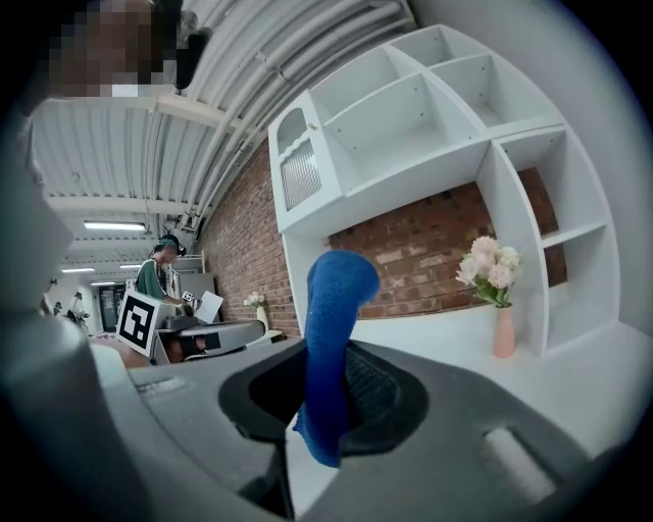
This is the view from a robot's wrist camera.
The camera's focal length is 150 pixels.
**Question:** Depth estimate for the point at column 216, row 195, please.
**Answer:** 1.93 metres

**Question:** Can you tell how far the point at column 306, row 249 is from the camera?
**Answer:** 0.68 metres

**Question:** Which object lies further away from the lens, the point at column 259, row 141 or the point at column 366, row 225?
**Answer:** the point at column 259, row 141

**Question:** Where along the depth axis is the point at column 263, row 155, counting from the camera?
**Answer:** 1.28 metres

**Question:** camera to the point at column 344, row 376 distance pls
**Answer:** 0.09 metres

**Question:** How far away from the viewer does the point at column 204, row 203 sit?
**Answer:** 1.87 metres

